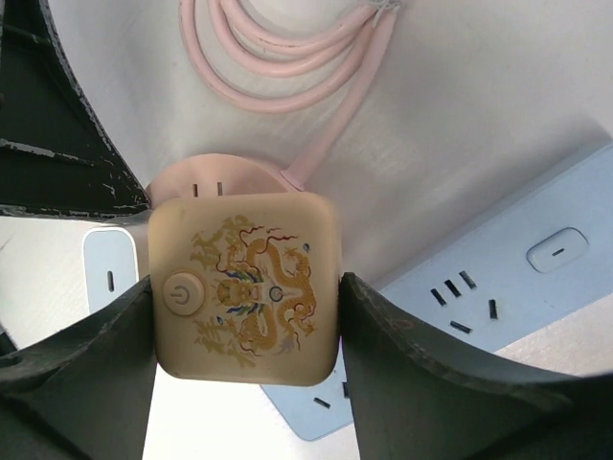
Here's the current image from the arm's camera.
Query: From the camera's view, to reach the beige cube plug at pixel (246,287), which way must the light blue power strip at pixel (538,259) travel horizontally?
Result: left
Query: Is the width of the beige cube plug at pixel (246,287) smaller than 0.1 metres?
Result: yep
